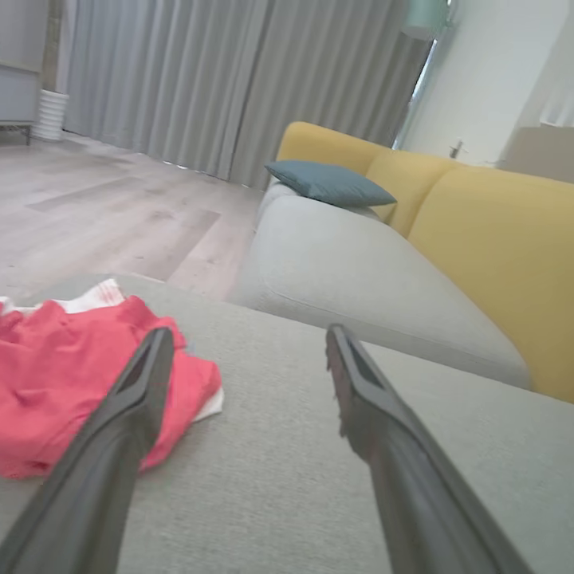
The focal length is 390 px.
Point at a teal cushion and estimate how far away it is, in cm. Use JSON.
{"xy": [323, 182], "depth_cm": 170.4}
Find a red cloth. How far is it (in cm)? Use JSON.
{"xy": [14, 373], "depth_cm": 24.6}
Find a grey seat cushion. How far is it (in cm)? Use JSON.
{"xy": [333, 269], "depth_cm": 79.1}
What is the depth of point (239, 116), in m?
3.51
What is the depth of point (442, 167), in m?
1.62
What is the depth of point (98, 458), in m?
0.07
